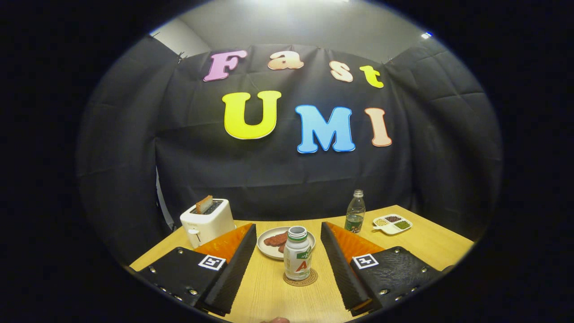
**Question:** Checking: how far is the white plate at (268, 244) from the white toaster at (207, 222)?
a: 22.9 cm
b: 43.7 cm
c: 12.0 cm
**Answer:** a

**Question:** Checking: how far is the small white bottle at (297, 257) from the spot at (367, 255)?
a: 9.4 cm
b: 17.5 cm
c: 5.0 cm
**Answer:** b

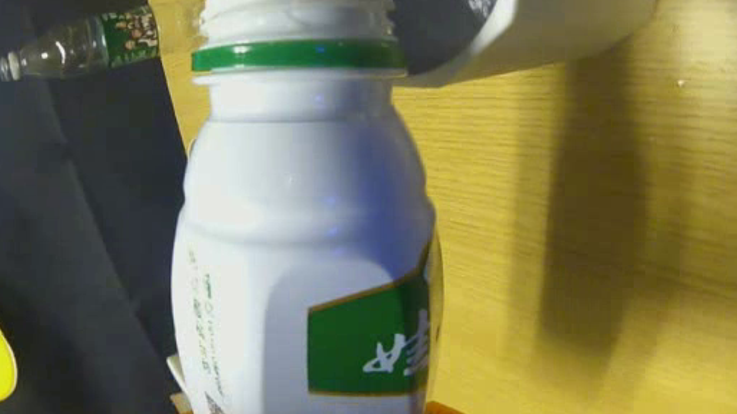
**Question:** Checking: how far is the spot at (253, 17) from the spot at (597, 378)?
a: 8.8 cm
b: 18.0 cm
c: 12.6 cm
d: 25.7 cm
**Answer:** d

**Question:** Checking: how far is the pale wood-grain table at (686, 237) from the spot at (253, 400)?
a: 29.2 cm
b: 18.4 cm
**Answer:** b

